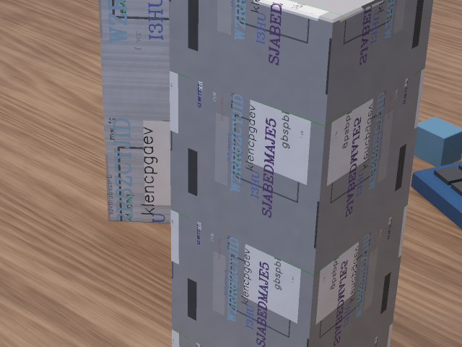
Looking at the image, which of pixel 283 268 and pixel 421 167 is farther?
pixel 421 167

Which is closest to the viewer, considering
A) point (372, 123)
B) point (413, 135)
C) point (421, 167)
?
point (372, 123)

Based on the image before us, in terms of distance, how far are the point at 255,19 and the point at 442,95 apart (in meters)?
0.453

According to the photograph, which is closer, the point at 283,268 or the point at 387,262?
the point at 283,268

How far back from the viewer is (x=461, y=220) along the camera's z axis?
598 millimetres

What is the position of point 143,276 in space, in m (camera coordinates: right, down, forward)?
(-0.049, 0.058, 0.552)

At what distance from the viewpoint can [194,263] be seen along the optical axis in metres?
0.427

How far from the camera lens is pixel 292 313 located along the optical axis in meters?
0.399

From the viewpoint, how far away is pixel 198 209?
41.2cm

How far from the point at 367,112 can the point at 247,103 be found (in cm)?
4.6

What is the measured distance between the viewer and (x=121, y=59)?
1.807 ft

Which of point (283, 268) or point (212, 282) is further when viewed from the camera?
point (212, 282)

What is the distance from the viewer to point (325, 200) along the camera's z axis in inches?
14.60

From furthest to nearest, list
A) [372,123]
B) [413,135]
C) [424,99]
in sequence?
[424,99] → [413,135] → [372,123]

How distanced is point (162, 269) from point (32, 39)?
1.228ft

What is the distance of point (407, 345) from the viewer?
0.504 m

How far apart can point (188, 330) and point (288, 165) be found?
0.375 ft

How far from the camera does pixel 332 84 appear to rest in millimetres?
346

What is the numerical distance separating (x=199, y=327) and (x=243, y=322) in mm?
29

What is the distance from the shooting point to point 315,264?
38.1cm

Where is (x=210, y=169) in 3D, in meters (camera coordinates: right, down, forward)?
(-0.008, -0.002, 0.399)

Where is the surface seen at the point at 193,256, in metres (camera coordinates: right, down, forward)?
(-0.016, 0.036, 0.425)

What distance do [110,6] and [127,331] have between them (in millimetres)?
174
